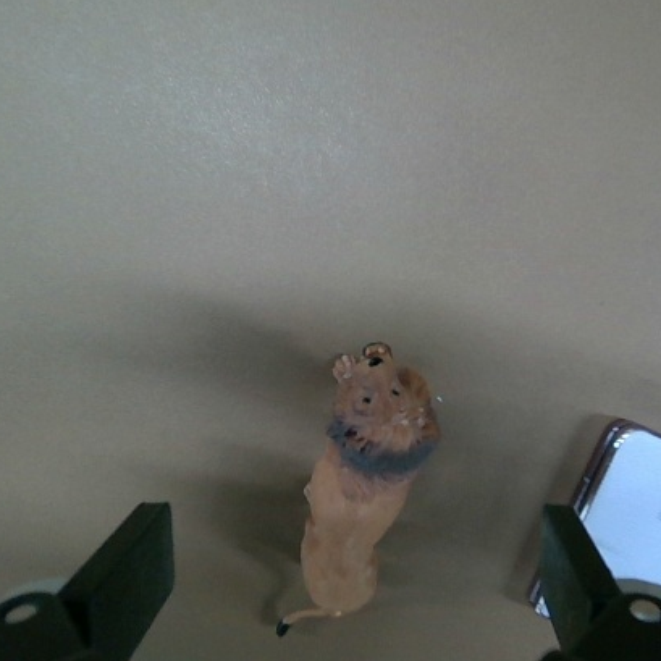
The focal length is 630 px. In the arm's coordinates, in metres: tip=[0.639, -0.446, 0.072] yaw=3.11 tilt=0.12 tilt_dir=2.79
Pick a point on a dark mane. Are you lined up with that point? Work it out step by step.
Dark mane: pixel (390, 461)
Where the gripper would land: (354, 478)
Offset right in the picture ~ 0.011 m
Offset up in the picture ~ 0.007 m
Picture right, in the arm's axes = (cos(yaw), sin(yaw)) = (cos(3.11), sin(3.11)) = (-1.000, 0.032)
Picture up, in the arm's axes = (-sin(yaw), cos(yaw)) = (-0.032, -1.000)
Move = offset right * picture right + offset up * picture up = 0.011 * (-1.000, 0.032) + 0.007 * (-0.032, -1.000) = (-0.011, -0.007) m
Target = tip + move = (0.639, -0.446) + (-0.011, -0.007) = (0.628, -0.453) m
Distance to move = sqrt((-0.011)**2 + (-0.007)**2) = 0.013 m
Lined up (within 0.02 m)? 0.013 < 0.02, so yes
